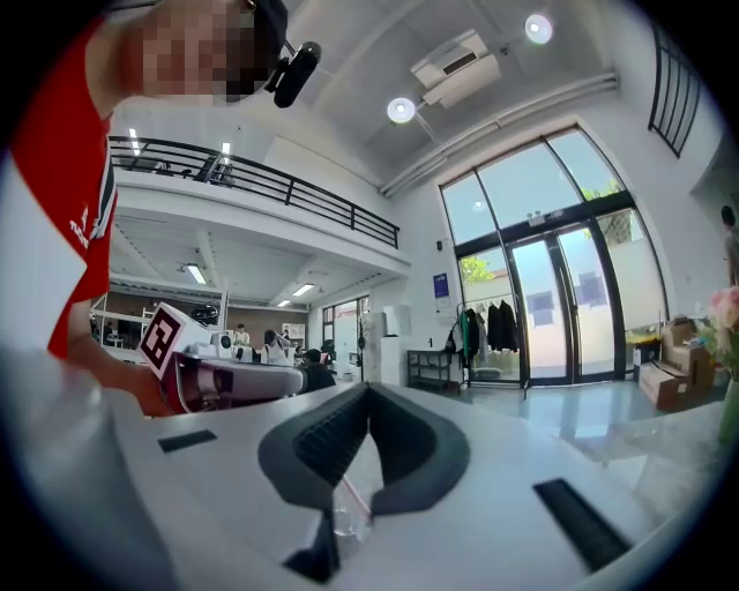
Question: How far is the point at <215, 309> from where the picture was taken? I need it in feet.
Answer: 5.6

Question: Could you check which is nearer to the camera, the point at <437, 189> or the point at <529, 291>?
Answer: point at <529, 291>

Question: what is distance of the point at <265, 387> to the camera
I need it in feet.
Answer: 0.4

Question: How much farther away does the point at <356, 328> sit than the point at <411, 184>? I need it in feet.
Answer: 3.2

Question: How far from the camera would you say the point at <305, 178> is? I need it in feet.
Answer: 9.5

